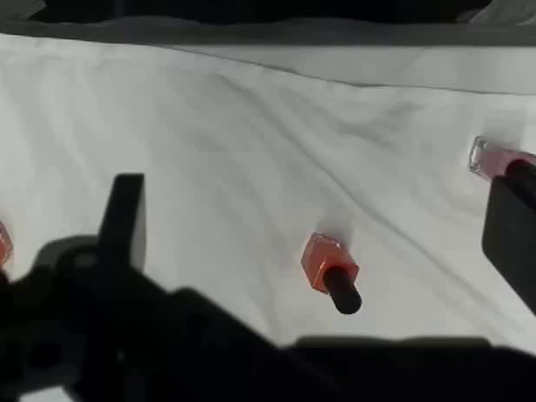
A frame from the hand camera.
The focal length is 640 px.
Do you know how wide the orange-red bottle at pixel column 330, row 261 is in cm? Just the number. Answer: 3.6
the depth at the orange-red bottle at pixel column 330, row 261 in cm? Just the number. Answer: 45.6
